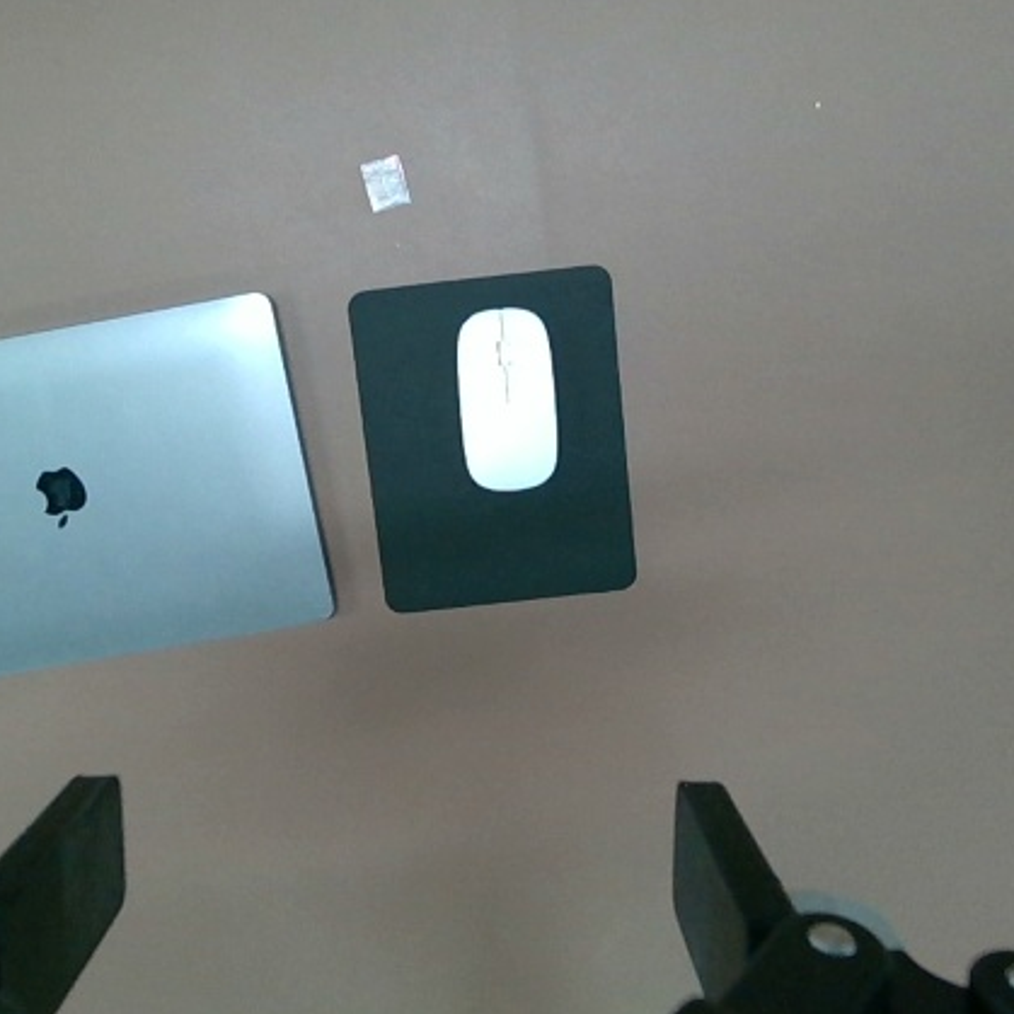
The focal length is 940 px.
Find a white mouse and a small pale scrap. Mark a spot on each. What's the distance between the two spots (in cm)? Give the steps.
White mouse: at (504, 342), depth ≈ 58.2 cm
Small pale scrap: at (385, 182), depth ≈ 56.9 cm
Offset across the image ≈ 12.0 cm
Depth offset = 58.2 - 56.9 = 1.3 cm
Total distance = √(offset across the image² + depth offset²) = √(12.0² + 1.3²) = 12.1 cm
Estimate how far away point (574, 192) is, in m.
0.569
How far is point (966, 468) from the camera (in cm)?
59.4
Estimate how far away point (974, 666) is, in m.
0.614
